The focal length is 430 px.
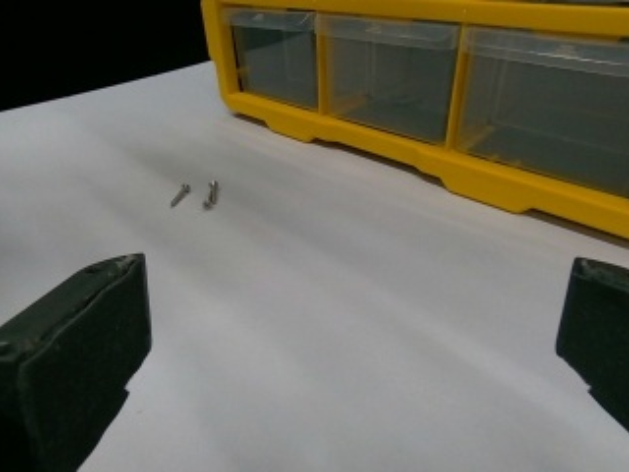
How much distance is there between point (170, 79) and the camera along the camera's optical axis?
0.593 metres

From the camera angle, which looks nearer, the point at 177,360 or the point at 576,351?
the point at 576,351

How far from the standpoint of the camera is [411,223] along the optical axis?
0.271 m

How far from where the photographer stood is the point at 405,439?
15.7 cm

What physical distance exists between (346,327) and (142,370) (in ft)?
0.311

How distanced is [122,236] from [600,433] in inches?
10.63

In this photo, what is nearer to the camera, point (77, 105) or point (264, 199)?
point (264, 199)

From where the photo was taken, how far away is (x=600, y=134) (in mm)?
233

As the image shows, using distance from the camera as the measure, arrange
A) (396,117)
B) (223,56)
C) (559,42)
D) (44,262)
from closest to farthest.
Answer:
(559,42), (44,262), (396,117), (223,56)

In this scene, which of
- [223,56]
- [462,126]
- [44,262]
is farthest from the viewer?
[223,56]

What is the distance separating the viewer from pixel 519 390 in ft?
0.559

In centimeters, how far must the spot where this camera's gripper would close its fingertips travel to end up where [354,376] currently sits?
8.7

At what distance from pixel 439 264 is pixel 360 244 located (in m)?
0.047

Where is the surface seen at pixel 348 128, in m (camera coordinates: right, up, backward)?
(0.028, 0.087, -0.347)

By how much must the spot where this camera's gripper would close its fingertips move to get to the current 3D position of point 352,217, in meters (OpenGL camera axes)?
(0.017, 0.019, -0.169)

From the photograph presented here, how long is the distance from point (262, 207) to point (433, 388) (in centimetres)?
17.1

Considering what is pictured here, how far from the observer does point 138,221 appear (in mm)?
293

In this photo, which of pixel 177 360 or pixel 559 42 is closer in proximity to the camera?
pixel 177 360

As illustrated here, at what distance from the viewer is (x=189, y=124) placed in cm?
44.2

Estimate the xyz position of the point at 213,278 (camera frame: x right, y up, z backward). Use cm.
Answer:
(-5.7, -2.4, -23.9)

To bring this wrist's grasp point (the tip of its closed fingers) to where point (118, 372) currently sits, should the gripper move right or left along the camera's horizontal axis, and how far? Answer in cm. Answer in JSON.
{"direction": "left", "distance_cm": 4.3}

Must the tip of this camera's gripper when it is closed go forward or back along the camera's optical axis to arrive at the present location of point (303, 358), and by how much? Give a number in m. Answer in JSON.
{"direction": "forward", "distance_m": 0.077}

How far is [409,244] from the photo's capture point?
0.252 m

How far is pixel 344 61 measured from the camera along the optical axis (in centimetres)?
33.1

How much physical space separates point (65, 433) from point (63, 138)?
17.61 inches

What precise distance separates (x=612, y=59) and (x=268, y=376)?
0.718 feet

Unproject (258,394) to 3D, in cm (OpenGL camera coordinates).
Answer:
(-2.3, -6.5, -17.6)
